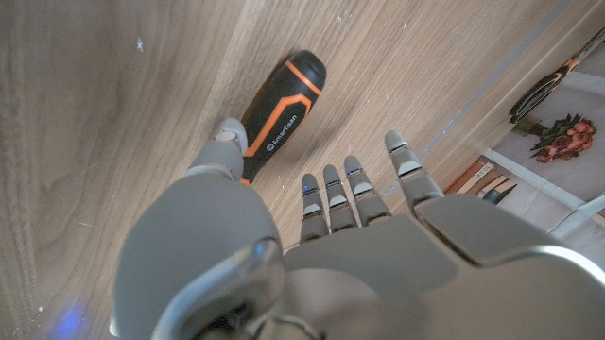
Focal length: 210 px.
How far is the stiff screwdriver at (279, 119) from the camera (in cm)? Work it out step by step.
Physical span ≈ 3.5 cm
Edges: (255, 100), (293, 131)
Span in the image = sqrt((293 - 255)^2 + (131 - 100)^2) = 49 px
Depth = focal length * physical span / span in the image = 210 * 3.5 / 49 = 15.0 cm
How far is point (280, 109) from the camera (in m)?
0.15
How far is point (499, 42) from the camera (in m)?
0.27
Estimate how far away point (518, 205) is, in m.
0.46
